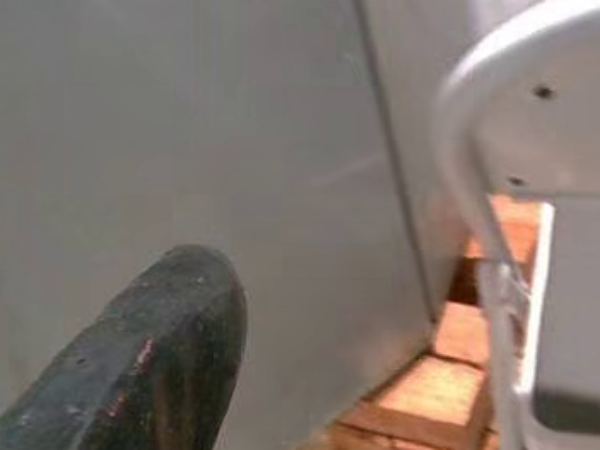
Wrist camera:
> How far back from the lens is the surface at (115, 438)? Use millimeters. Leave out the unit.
63
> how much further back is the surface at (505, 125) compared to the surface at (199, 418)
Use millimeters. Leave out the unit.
236
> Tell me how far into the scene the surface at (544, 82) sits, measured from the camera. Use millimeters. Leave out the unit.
284
